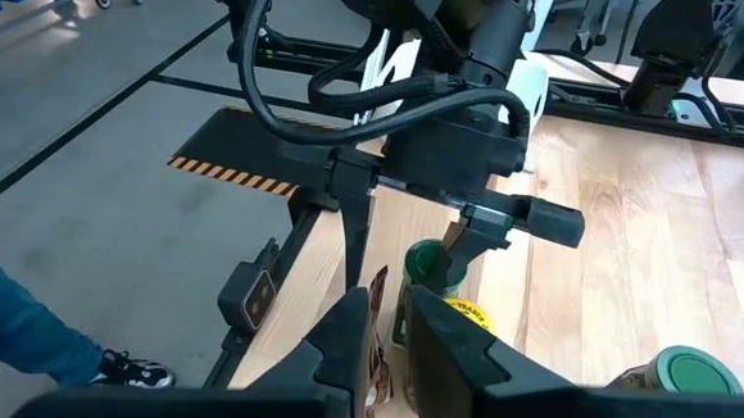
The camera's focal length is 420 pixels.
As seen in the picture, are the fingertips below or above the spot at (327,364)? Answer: Above
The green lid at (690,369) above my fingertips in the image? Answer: No
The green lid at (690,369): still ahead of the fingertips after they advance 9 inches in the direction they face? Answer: No
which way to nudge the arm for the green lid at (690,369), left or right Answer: Right
